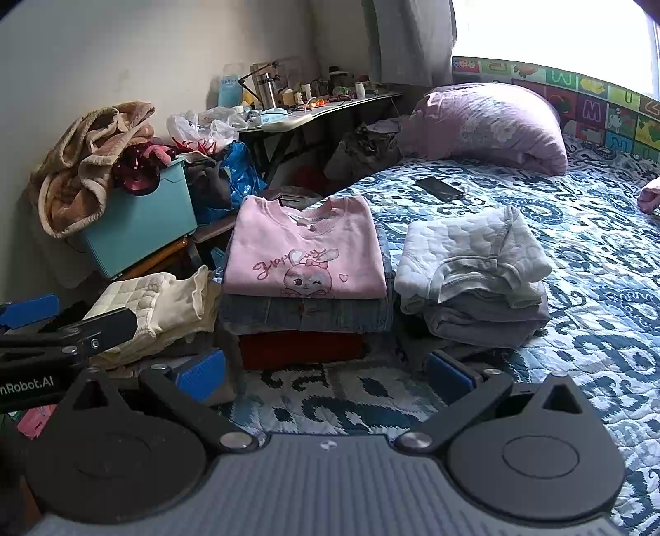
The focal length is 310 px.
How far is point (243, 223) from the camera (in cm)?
40.9
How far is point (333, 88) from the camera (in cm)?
156.4
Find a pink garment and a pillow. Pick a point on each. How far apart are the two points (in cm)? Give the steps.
Pink garment: at (324, 252), depth ~ 39.3 cm
Pillow: at (500, 123), depth ~ 84.5 cm
Gap in the image plane ~ 78.7 cm
Depth gap = 84.5 - 39.3 = 45.2 cm
Total distance = sqrt(gap in the image plane**2 + depth gap**2) = sqrt(78.7**2 + 45.2**2) = 90.8 cm
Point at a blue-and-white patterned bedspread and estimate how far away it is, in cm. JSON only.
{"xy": [583, 283], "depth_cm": 45.3}
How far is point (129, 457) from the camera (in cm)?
4.4
